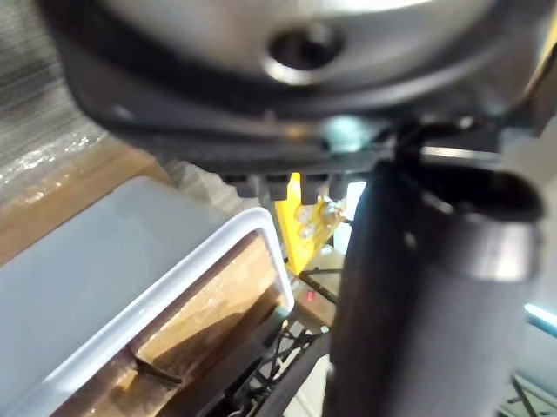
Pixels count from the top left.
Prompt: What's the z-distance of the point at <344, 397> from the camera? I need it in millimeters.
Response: About 71 millimeters from the camera.

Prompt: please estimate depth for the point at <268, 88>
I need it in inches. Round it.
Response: Roughly 2 inches from the viewpoint.

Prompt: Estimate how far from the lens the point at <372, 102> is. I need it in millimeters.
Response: The depth is 45 millimeters.

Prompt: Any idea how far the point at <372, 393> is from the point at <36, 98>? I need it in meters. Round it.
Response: Just about 0.78 meters.

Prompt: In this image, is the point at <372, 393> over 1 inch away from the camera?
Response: Yes.

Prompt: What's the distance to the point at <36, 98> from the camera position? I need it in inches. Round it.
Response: 21 inches, roughly.

